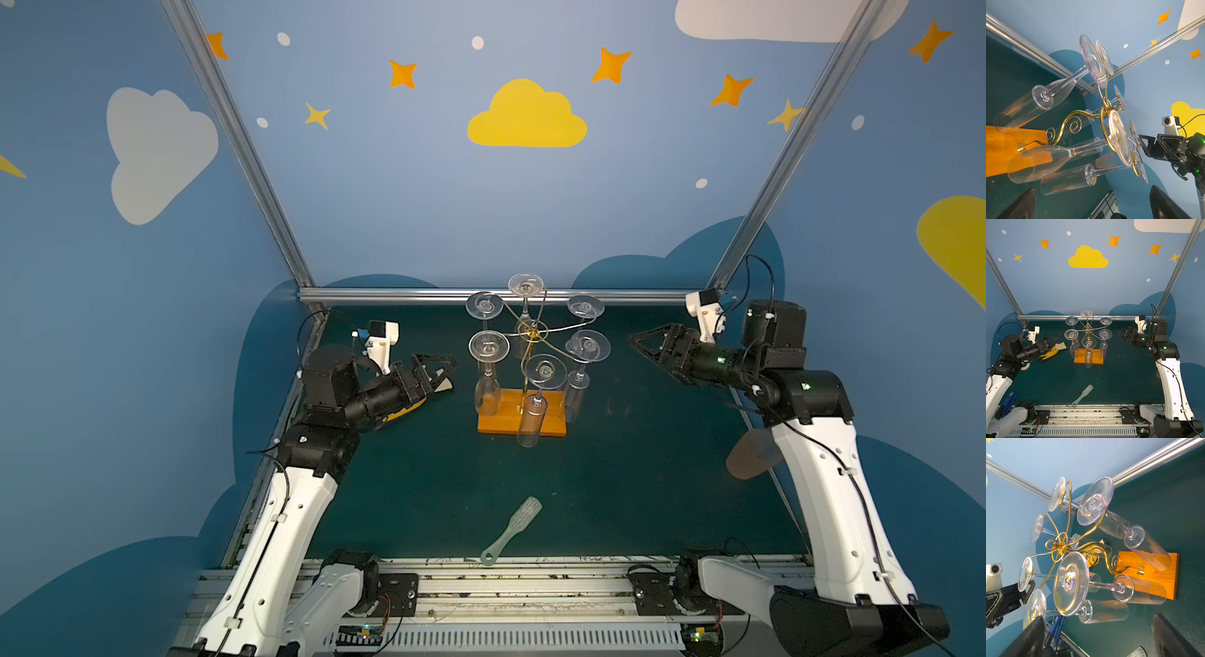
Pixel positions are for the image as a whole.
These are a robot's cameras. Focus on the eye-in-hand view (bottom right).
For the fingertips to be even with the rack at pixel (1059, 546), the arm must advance 0.170 meters.
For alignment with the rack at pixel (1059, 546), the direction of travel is left.
